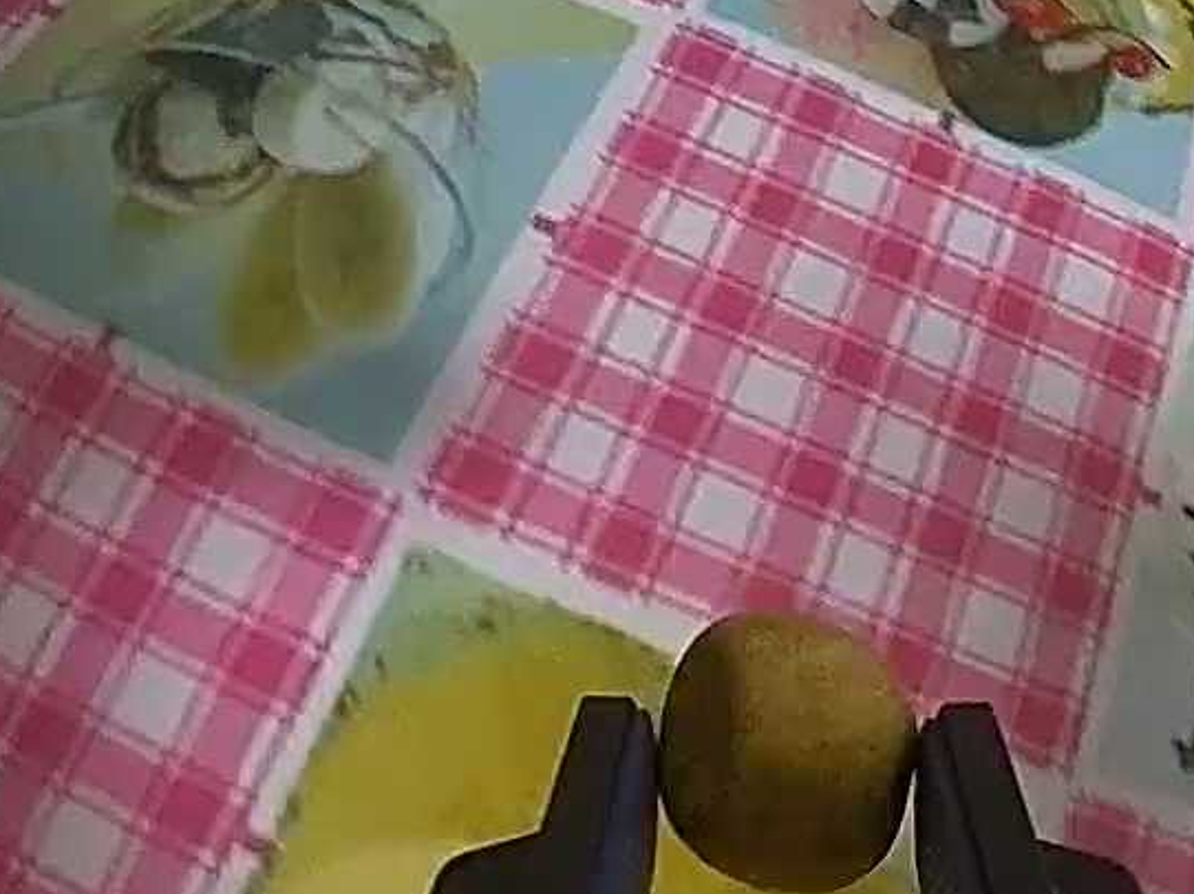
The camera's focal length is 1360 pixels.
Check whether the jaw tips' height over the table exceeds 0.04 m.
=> Yes
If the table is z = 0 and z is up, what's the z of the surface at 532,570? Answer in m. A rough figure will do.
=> Approx. 0.00 m
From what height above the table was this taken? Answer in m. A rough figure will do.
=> Approx. 0.21 m
